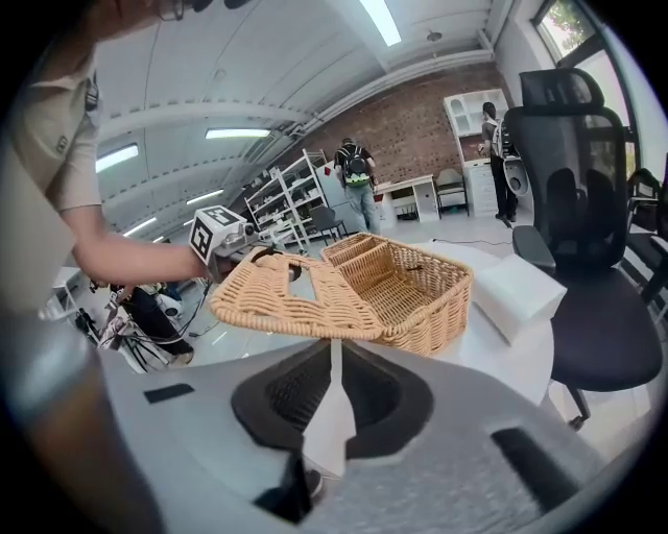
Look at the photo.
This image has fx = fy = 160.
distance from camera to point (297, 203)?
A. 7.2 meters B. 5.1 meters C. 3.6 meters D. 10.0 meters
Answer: C. 3.6 meters
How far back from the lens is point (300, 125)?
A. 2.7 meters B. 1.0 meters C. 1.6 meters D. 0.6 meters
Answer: A. 2.7 meters
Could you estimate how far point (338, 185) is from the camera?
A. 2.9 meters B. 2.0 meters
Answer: A. 2.9 meters
